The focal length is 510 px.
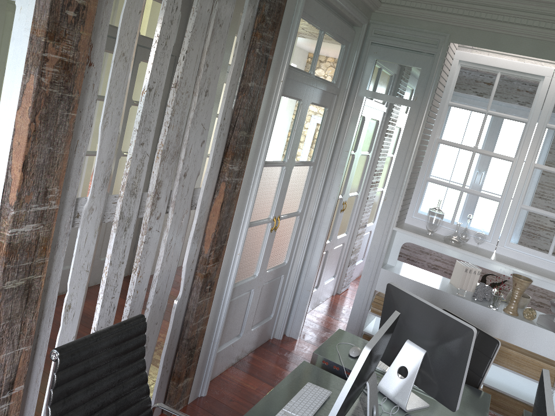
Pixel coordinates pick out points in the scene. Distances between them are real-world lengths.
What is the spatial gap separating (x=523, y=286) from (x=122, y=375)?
2.95 meters

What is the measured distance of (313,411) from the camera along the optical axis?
2.16m

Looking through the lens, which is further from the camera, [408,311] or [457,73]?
[457,73]

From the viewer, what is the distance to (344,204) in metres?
5.08

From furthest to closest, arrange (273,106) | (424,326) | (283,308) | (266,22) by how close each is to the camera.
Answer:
1. (283,308)
2. (273,106)
3. (266,22)
4. (424,326)

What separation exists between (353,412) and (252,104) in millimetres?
1598

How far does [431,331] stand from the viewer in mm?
2344

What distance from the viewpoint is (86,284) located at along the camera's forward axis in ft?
7.00

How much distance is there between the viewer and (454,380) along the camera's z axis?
2.29m

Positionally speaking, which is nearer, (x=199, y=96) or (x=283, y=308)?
(x=199, y=96)

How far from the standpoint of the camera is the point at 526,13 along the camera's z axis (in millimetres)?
3413

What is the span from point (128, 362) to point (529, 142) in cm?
331

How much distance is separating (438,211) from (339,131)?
3.28ft

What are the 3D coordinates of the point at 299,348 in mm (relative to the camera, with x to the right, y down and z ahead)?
(181, 1164, 4339)

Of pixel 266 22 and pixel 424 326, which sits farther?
pixel 266 22

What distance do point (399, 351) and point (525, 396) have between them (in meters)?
1.91

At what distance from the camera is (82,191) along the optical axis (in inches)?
202

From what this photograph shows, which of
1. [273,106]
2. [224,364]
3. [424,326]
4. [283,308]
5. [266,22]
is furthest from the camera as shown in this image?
[283,308]

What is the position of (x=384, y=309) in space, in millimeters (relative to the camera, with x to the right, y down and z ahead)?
(530, 502, 2572)

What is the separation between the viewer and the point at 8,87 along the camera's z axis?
2019mm

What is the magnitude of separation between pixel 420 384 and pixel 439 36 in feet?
8.28

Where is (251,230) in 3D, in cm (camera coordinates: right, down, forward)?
(-17, 15, 341)

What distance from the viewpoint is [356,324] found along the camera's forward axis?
423 centimetres
